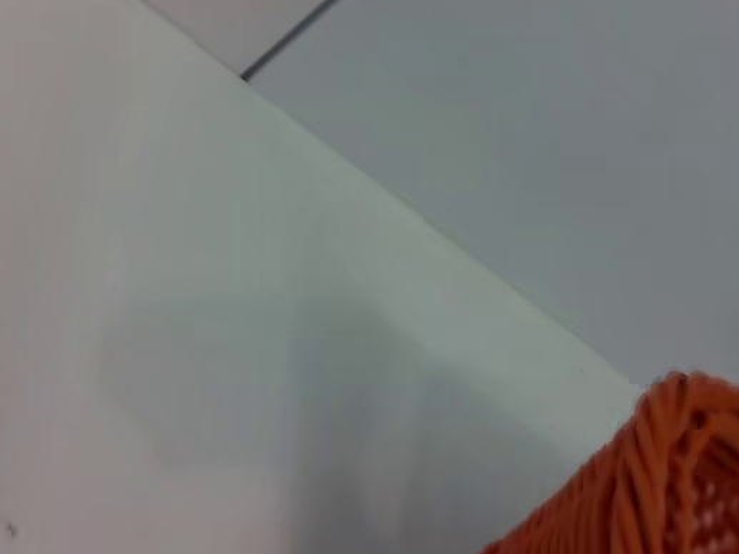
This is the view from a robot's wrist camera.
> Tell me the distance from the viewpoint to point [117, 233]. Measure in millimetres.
265mm
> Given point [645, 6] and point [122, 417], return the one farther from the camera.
Point [645, 6]
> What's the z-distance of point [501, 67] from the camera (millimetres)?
356mm
